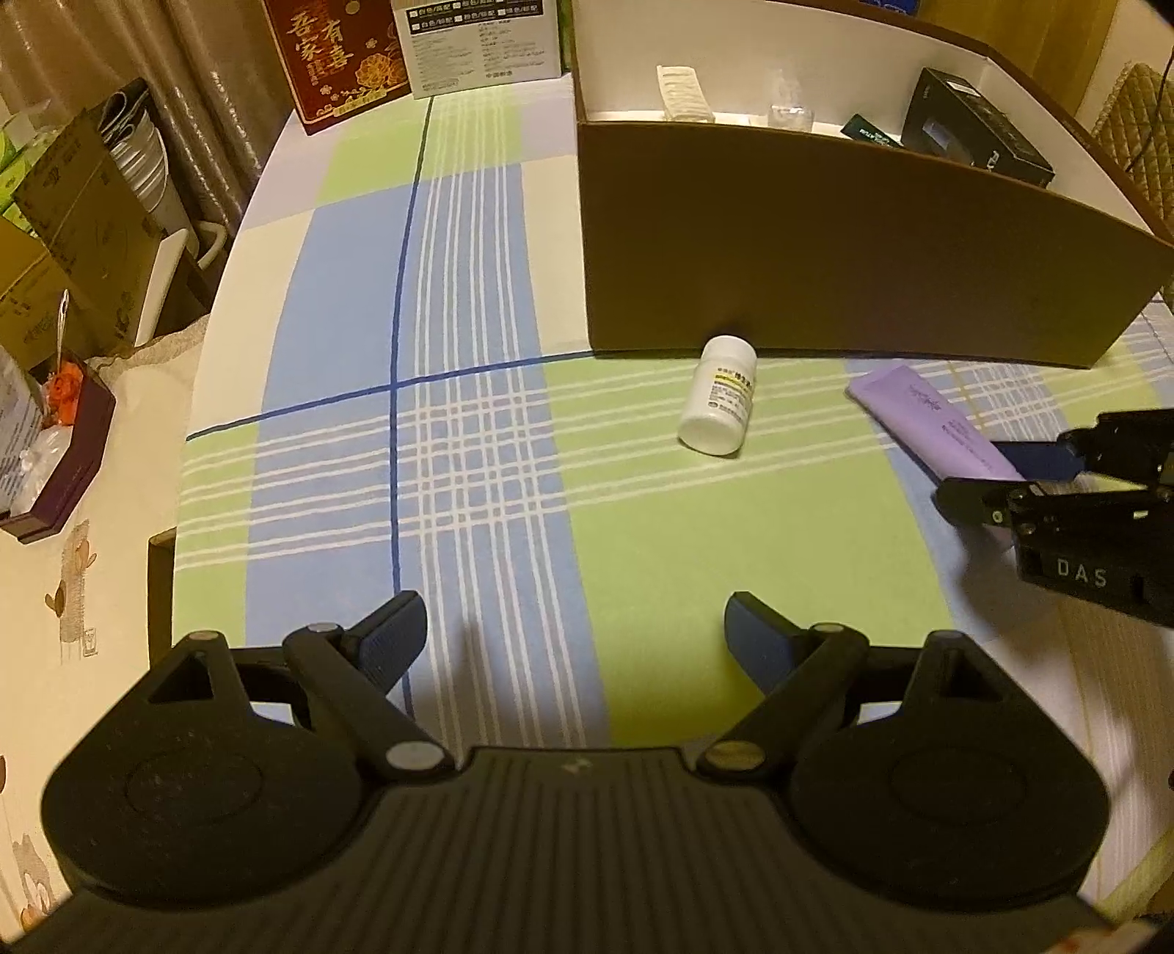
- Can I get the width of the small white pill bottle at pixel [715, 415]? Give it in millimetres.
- 25 mm.
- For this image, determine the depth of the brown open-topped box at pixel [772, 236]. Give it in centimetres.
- 18.2 cm.
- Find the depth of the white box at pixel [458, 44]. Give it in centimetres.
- 34.6 cm.
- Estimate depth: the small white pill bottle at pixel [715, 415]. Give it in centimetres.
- 20.6 cm.
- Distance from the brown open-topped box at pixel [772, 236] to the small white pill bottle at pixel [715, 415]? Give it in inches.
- 2.9 in.
